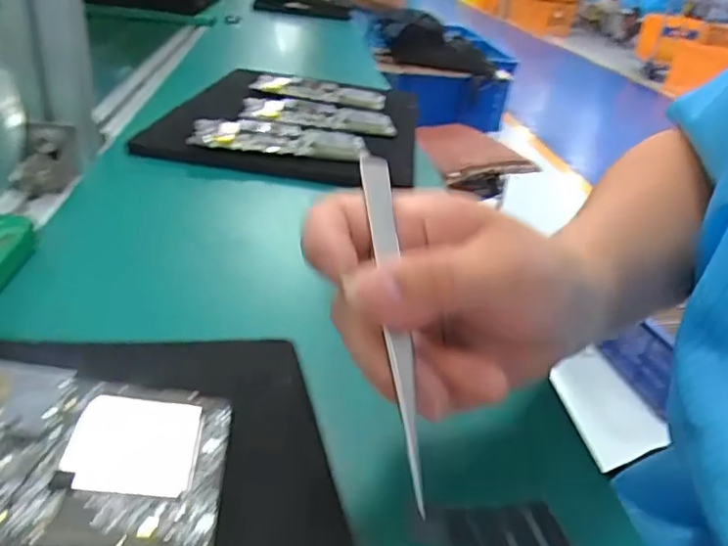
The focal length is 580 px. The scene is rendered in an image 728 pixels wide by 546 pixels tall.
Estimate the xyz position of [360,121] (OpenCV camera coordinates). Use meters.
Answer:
(-0.004, -0.156, 0.596)

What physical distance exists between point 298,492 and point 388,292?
0.089 metres

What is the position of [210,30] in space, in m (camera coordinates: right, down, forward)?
(-0.269, -0.426, 1.016)

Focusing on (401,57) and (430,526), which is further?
(401,57)

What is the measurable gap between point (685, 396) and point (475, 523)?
103mm

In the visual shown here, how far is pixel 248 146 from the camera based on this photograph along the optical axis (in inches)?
19.03

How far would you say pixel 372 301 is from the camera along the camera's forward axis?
0.592ft

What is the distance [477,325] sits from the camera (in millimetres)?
204

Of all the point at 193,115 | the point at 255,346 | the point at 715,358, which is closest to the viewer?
the point at 715,358

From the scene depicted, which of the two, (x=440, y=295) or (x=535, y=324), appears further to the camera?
(x=535, y=324)

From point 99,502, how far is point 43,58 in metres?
0.334

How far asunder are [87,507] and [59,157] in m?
0.315

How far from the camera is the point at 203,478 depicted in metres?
0.208

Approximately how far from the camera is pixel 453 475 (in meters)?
0.243

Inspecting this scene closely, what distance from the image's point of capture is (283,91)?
2.121 feet

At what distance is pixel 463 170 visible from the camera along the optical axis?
120.9 cm

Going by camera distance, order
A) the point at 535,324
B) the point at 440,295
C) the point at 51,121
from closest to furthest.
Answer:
the point at 440,295
the point at 535,324
the point at 51,121

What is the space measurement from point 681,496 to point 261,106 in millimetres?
483

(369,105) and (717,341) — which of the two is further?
(369,105)

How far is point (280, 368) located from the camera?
0.273 metres

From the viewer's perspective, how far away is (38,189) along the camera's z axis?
1.327ft

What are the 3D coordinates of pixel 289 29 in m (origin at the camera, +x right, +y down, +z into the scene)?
(-0.150, -0.487, 1.156)

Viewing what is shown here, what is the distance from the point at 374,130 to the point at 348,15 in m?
0.778
